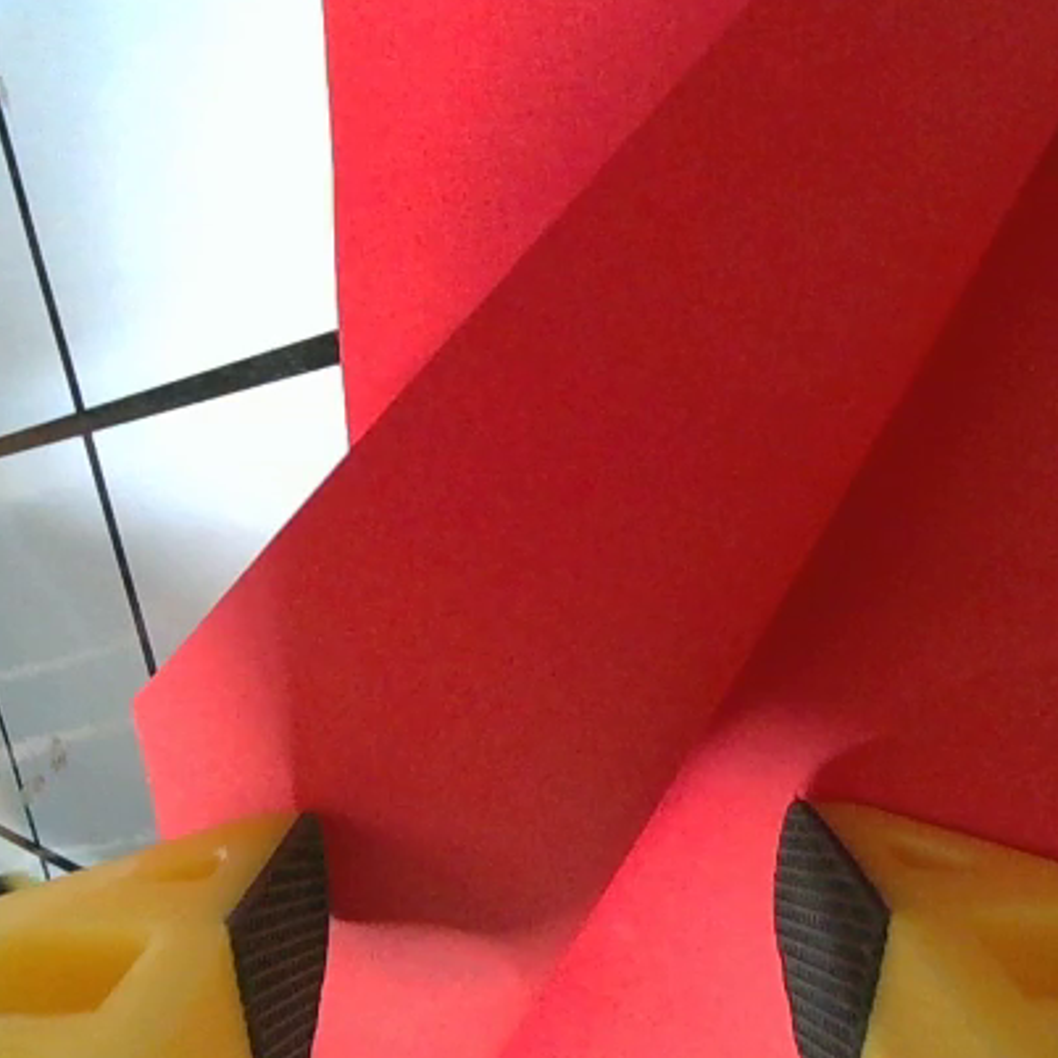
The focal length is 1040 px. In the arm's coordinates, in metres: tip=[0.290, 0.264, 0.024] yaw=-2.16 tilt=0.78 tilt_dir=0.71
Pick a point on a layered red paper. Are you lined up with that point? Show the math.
Layered red paper: at (859, 288)
Going straight down, the gripper lands at: (556, 860)
Error right in the picture: about 0.022 m
Error up in the picture: about 0.052 m
Picture right, in the arm's axes = (cos(yaw), sin(yaw)) = (cos(-2.16), sin(-2.16)) = (-0.556, -0.831)
Picture up, in the arm's axes = (-sin(yaw), cos(yaw)) = (0.831, -0.556)
Move = error right * picture right + error up * picture up = 0.022 * (-0.556, -0.831) + 0.052 * (0.831, -0.556) = (0.031, -0.047) m
Target = tip + move = (0.290, 0.264) + (0.031, -0.047) = (0.321, 0.217) m
Distance to move = sqrt(0.031^2 + (-0.047)^2) = 0.056 m
Lined up (within 0.02 m)? 0.056 >= 0.02, so no
